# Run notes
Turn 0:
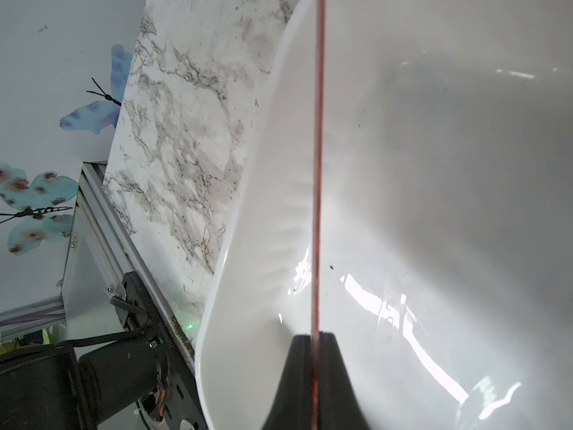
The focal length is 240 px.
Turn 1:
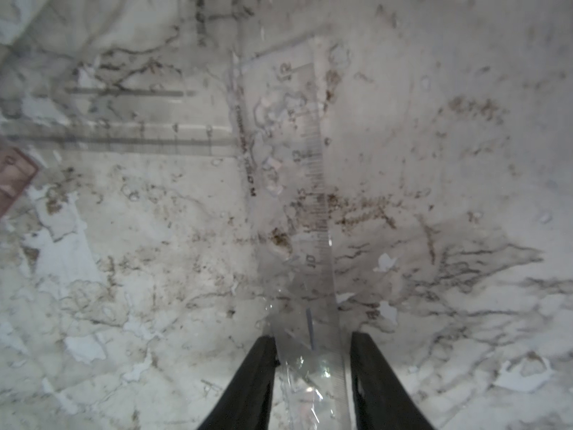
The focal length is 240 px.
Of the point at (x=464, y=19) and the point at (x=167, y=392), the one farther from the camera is the point at (x=167, y=392).
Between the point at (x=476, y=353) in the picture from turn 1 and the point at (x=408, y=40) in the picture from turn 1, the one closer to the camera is the point at (x=408, y=40) in the picture from turn 1.
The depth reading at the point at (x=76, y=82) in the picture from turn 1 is 3 in.
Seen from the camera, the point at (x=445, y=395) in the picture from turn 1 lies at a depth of 4 in.
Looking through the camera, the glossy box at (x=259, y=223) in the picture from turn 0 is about 5 in away.
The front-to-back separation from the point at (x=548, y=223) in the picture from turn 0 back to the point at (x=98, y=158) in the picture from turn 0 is 13 in.
